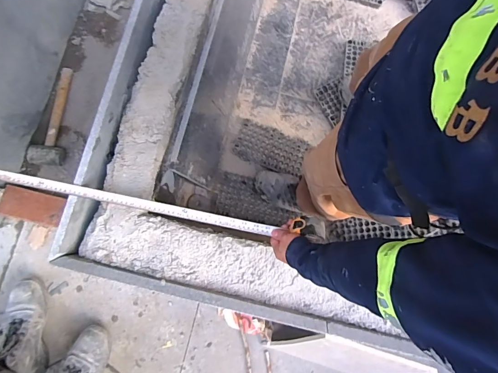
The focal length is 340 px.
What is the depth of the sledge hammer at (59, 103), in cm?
111.6
